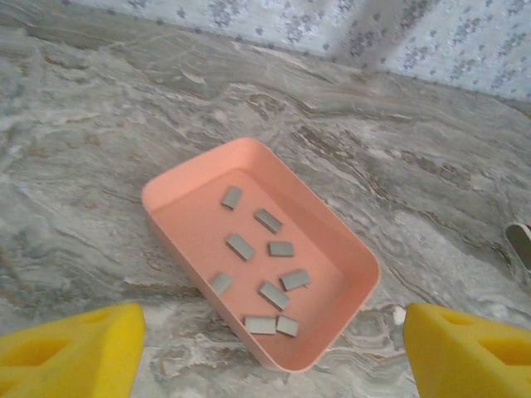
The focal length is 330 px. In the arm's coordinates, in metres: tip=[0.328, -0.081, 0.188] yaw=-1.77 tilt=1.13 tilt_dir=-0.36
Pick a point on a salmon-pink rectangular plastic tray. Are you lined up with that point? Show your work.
Salmon-pink rectangular plastic tray: pixel (158, 195)
Where the gripper would land, going straight down: (196, 395)
Gap right in the picture ≈ -0.056 m
Gap up in the picture ≈ 0.140 m
Picture right, in the arm's axes = (cos(yaw), sin(yaw)) = (cos(-1.77), sin(-1.77)) = (-0.198, -0.980)
Picture up, in the arm's axes = (-sin(yaw), cos(yaw)) = (0.980, -0.198)
Move = gap right × picture right + gap up × picture up = -0.056 × (-0.198, -0.980) + 0.140 × (0.980, -0.198) = (0.148, 0.027) m
Goal = tip + move = (0.328, -0.081) + (0.148, 0.027) = (0.476, -0.054) m
Length of the move = √(0.148² + 0.027²) = 0.150 m
Lined up (within 0.02 m)? 0.150 ≥ 0.02, so no
